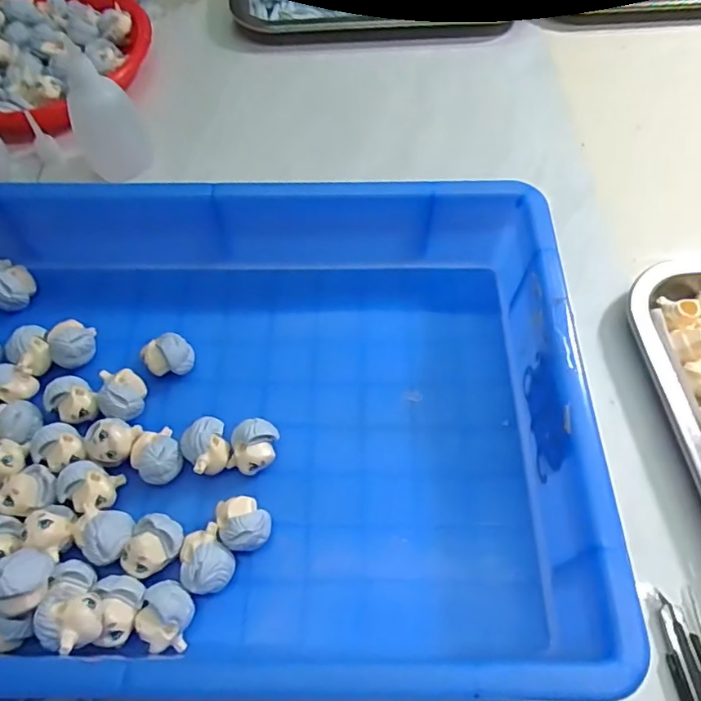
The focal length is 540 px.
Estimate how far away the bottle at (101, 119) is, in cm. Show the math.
Opposite edges: (64, 39), (134, 179)
True size ≈ 10.6 cm
Size in pixels = sqrt((134 - 64)^2 + (179 - 39)^2) = 157 px
Depth = focal length * true size / size in pixels = 540 * 10.6 / 157 = 36.5 cm
